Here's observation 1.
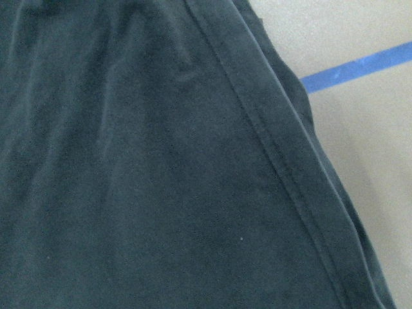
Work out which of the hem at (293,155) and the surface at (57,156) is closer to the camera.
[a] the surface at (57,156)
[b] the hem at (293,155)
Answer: b
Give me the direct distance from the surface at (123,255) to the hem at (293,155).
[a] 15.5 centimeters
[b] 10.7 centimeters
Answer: b
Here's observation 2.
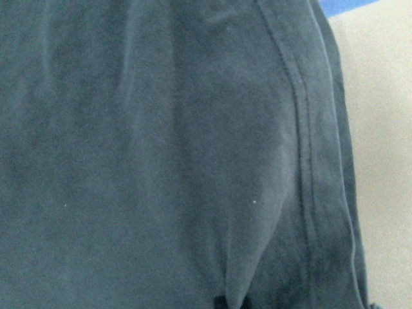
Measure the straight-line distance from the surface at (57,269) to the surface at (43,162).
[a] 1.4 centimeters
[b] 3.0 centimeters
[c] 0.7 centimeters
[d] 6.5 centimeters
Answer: d
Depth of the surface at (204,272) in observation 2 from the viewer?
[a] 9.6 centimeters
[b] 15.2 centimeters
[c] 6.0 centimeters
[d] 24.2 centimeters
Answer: b
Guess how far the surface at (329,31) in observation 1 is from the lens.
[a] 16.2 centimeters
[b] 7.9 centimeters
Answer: a
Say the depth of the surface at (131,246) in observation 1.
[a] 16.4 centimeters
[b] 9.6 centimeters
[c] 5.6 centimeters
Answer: a
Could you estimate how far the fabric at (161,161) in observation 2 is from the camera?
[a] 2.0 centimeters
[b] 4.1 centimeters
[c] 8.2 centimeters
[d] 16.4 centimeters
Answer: d
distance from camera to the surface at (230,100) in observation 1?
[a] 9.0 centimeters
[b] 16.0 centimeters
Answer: b
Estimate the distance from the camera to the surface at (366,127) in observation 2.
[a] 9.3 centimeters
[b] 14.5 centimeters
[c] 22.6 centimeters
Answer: b
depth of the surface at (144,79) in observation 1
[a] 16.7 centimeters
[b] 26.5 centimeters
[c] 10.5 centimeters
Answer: a
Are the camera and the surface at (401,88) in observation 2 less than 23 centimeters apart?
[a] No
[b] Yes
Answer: b
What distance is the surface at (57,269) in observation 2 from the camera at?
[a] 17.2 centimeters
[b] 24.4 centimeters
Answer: a
